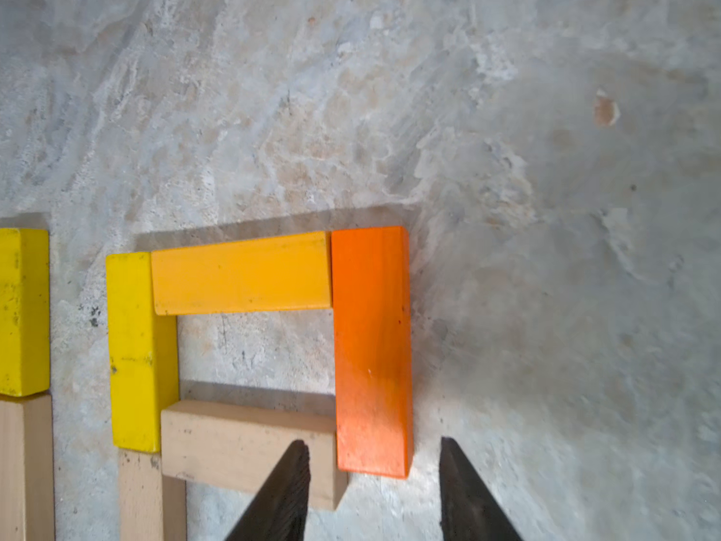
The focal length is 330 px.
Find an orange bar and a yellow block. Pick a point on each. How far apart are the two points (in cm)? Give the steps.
Orange bar: at (368, 253), depth: about 12.7 cm
Yellow block: at (142, 333), depth: about 16.0 cm
Offset across the image: about 11.6 cm
Depth offset = 16.0 - 12.7 = 3.3 cm
Straight-line distance = sqrt(offset across the image^2 + depth offset^2) = sqrt(11.6^2 + 3.3^2) = 12.1 cm
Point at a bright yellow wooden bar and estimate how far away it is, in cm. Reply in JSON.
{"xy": [16, 246], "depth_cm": 18.8}
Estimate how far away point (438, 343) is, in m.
0.136
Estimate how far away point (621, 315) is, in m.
0.117
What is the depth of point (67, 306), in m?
0.198
